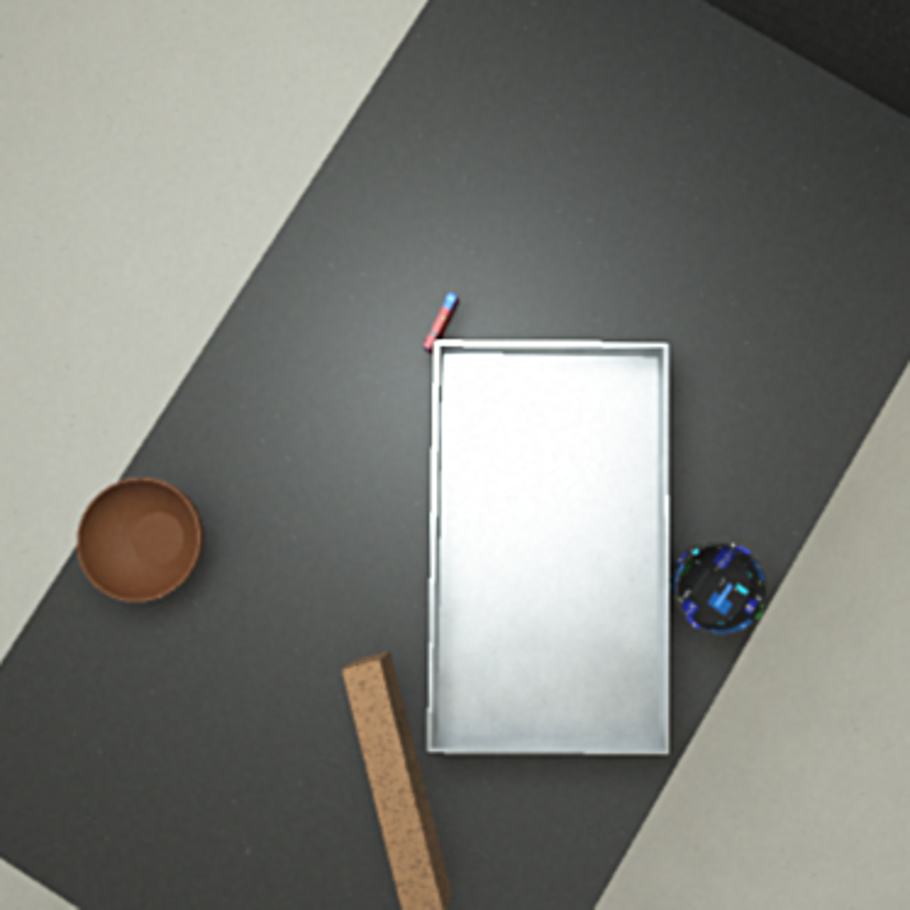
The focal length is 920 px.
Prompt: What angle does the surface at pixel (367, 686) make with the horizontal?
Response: 0°.

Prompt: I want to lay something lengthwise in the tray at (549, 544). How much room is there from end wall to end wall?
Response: 33.3 centimetres.

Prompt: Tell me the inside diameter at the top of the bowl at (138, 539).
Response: 10.0 centimetres.

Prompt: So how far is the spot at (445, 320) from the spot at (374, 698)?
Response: 32.4 centimetres.

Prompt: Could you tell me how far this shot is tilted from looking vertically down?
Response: 7°.

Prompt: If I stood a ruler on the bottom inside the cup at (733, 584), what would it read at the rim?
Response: 5.1 centimetres.

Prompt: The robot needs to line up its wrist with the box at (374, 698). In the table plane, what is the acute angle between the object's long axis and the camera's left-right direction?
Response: 75°.

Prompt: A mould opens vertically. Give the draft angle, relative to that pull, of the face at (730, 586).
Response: 90°.

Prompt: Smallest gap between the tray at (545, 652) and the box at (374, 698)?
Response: 1.9 centimetres.

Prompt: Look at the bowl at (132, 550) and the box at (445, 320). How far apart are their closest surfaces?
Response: 23.6 centimetres.

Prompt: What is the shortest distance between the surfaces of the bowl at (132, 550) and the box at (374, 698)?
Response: 15.3 centimetres.

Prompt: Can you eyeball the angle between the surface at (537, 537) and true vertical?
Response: 90°.

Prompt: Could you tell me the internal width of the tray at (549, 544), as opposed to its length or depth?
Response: 19.1 centimetres.

